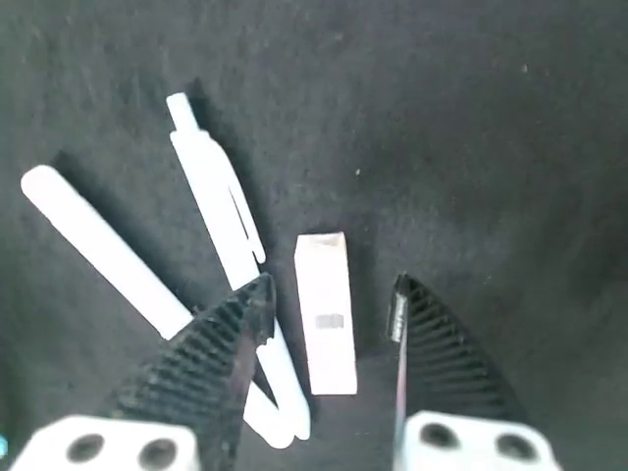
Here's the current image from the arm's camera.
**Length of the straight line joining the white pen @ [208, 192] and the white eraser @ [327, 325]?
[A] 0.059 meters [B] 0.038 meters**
[A] 0.059 meters

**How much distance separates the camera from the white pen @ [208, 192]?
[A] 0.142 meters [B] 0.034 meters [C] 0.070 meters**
[A] 0.142 meters

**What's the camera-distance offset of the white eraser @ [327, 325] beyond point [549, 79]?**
0.021 meters

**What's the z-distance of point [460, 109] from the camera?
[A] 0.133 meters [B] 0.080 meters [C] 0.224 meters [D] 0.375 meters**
[A] 0.133 meters

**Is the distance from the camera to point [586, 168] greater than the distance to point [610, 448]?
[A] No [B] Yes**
[A] No

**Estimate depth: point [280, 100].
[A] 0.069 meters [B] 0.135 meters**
[B] 0.135 meters

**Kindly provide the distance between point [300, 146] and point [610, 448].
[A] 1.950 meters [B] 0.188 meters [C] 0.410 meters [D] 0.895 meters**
[B] 0.188 meters

